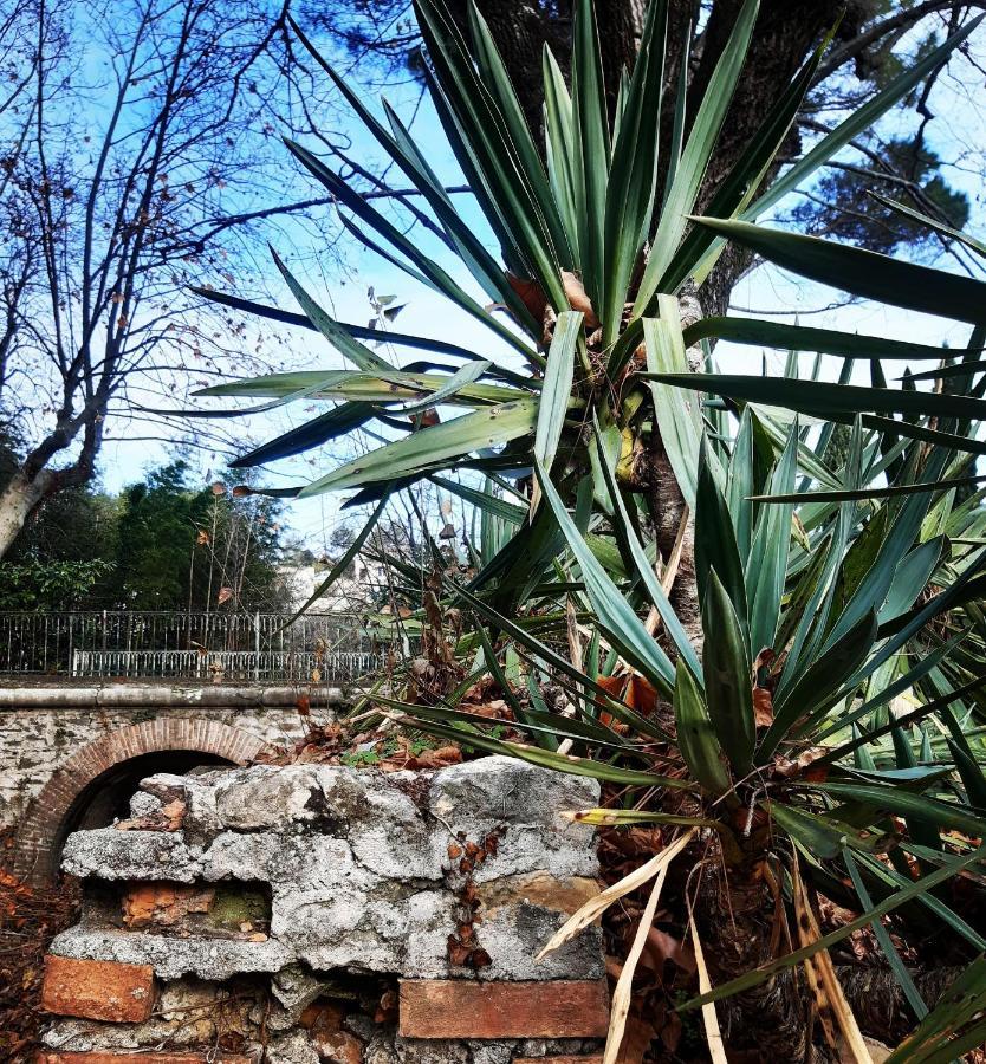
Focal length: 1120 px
From where the picture was taken, the dried yucca leaf at [615, 894] is about 111.1cm away.
